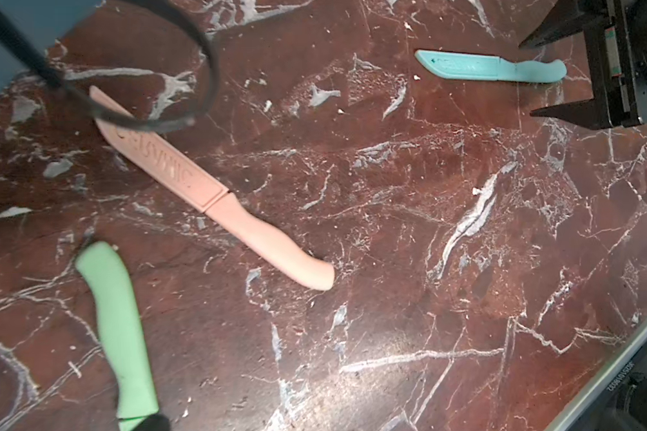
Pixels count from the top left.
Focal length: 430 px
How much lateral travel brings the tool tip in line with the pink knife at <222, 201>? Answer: 9.5cm left
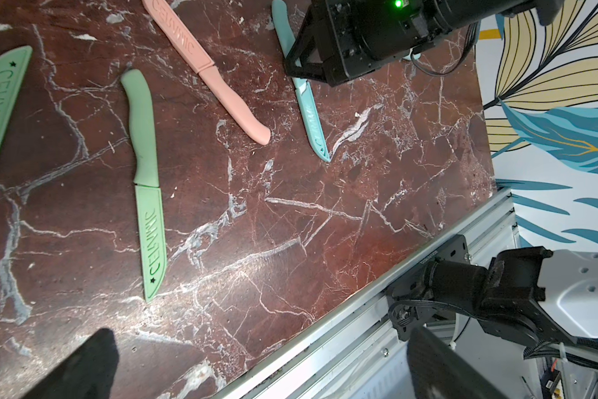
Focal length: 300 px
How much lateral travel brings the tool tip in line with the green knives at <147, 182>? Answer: 9.0cm left
